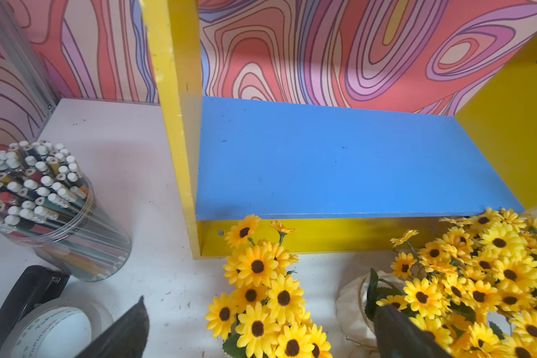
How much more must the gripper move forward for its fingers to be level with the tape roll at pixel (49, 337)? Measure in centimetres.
11.9 cm
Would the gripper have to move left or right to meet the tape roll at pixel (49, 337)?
left
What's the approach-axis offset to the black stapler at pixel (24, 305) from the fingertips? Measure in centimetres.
12.3 cm
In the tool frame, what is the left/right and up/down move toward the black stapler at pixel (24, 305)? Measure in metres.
left by 0.279 m, then down by 0.154 m
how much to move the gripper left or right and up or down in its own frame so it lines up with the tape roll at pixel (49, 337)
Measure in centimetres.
left by 26.8 cm, then down by 20.5 cm
